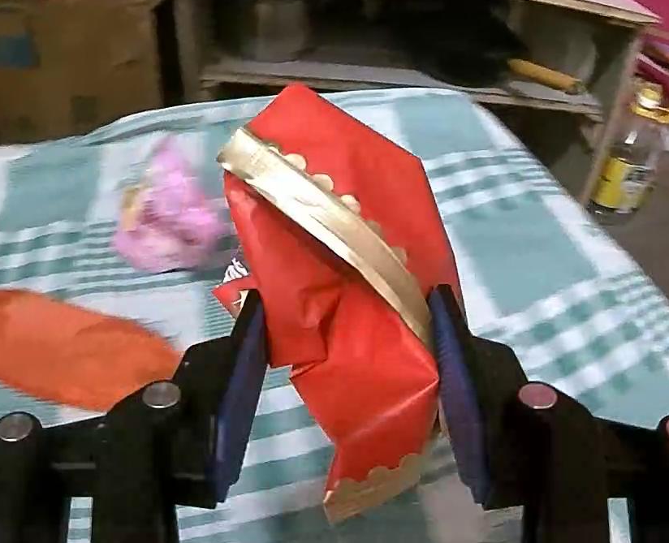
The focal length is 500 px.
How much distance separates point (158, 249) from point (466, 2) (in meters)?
0.84

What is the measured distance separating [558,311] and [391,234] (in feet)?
0.65

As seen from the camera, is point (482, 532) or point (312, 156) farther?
point (482, 532)

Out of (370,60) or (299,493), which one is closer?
(299,493)

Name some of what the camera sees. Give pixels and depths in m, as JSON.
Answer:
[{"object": "orange-red wrapper", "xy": [64, 353], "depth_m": 0.236}]

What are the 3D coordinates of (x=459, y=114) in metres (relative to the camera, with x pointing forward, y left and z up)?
(0.419, -0.111, 0.137)

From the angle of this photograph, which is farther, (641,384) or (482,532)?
(641,384)

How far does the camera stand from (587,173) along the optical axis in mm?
842

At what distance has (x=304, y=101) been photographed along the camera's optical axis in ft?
0.40

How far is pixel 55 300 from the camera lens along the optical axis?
0.26m

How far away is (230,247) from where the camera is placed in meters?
0.30

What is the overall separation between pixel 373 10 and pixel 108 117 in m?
0.58

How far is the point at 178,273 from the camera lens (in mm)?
287

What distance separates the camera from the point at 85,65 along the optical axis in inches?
22.88

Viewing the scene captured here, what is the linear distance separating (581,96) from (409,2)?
15.29 inches

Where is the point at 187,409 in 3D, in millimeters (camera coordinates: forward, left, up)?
(80, 24, -24)

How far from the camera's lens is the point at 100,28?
549 mm

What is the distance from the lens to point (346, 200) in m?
0.11
